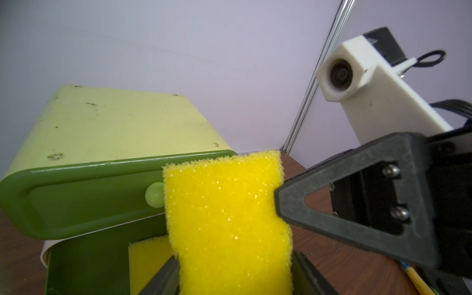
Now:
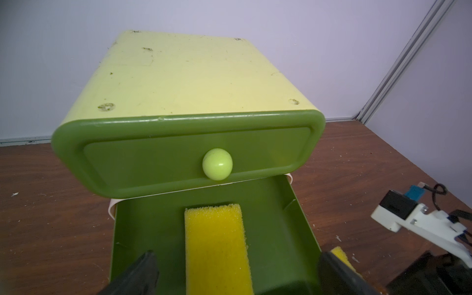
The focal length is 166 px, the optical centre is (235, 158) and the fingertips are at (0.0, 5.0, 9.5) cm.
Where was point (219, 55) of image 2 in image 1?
[158, 109]
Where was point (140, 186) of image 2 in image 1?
[81, 223]
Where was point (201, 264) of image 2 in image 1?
out of view
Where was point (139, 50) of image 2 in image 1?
[83, 105]
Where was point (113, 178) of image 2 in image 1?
[55, 218]
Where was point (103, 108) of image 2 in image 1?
[52, 157]
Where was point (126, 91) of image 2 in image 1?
[73, 142]
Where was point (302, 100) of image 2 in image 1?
[221, 143]
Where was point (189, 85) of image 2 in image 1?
[132, 135]
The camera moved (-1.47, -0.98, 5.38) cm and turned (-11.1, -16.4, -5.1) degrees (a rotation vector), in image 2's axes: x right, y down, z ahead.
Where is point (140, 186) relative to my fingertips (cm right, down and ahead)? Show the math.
In image 1: (81, 223)
Lens distortion: small, but non-square pixels can throw off triangulation
Depth by eye ≈ 13.6 cm
Right of the camera ≈ -7.9 cm
Down from the camera ≈ 2.1 cm
From the fingertips = (right, down, depth) − fingertips = (-7.9, 2.1, 13.6) − (0.0, 5.0, 9.5) = (-7.9, -2.9, 4.1) cm
Would the fingertips close on that exact spot? no
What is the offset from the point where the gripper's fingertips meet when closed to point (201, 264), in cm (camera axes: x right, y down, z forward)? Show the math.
In image 1: out of view, so can't triangulate
Depth by eye ≈ 17.7 cm
Right of the camera ≈ -3.6 cm
Down from the camera ≈ 10.6 cm
From the fingertips = (right, down, depth) − fingertips = (-3.6, 10.6, 17.7) − (0.0, 5.0, 9.5) = (-3.6, 5.6, 8.2) cm
Would the fingertips close on that exact spot? no
